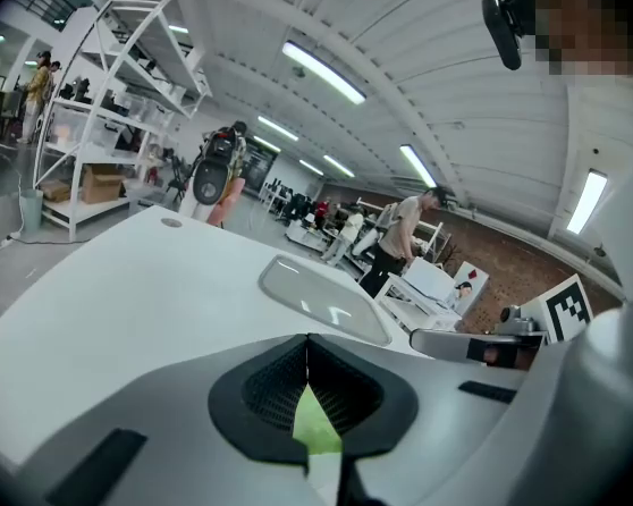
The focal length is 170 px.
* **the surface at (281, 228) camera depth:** 4.5 m
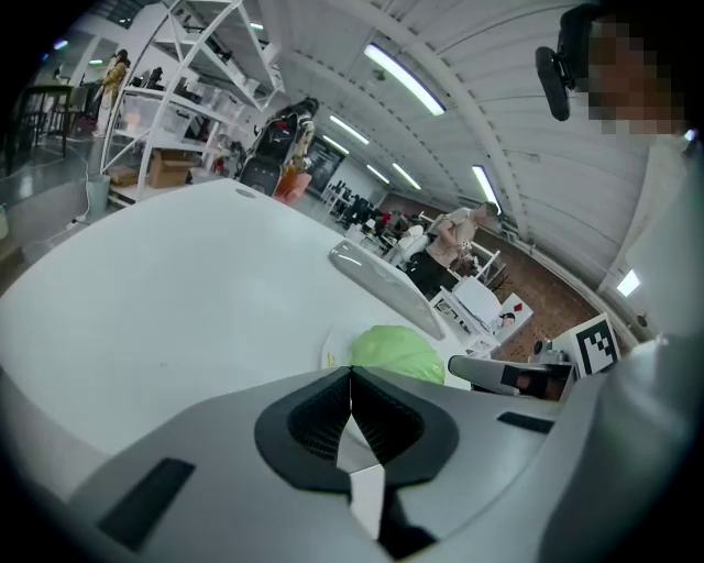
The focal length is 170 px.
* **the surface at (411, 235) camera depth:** 3.3 m
